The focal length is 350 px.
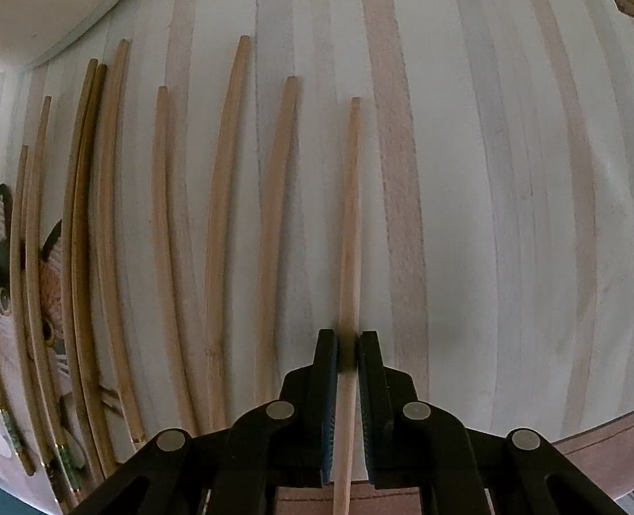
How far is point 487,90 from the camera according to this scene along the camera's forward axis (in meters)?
0.123

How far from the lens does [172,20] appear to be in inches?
5.14

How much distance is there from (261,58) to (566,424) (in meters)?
0.227

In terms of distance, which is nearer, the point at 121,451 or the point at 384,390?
the point at 384,390

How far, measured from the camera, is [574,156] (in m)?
0.123

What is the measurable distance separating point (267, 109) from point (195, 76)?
39mm

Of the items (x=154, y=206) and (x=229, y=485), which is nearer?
(x=229, y=485)

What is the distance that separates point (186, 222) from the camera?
0.137m

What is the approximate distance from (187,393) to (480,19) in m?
0.216

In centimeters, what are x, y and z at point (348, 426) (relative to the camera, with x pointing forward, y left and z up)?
(12.9, -1.2, -6.8)

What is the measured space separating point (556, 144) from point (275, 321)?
5.62 inches

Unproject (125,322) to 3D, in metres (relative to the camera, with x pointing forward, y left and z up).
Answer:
(0.144, 0.089, -0.030)

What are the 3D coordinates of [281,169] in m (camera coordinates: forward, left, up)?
(0.131, 0.014, 0.033)

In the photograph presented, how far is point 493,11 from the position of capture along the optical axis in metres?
0.120

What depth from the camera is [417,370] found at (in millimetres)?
133

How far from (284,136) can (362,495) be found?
0.540 ft

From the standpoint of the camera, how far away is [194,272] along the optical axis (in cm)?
13.9

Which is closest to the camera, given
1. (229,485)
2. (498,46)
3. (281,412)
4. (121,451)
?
(229,485)

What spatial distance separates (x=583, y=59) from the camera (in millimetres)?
118

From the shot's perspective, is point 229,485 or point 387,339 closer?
point 229,485

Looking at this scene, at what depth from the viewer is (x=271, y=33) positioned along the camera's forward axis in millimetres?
128

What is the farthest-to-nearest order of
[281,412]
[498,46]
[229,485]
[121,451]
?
[121,451], [498,46], [281,412], [229,485]
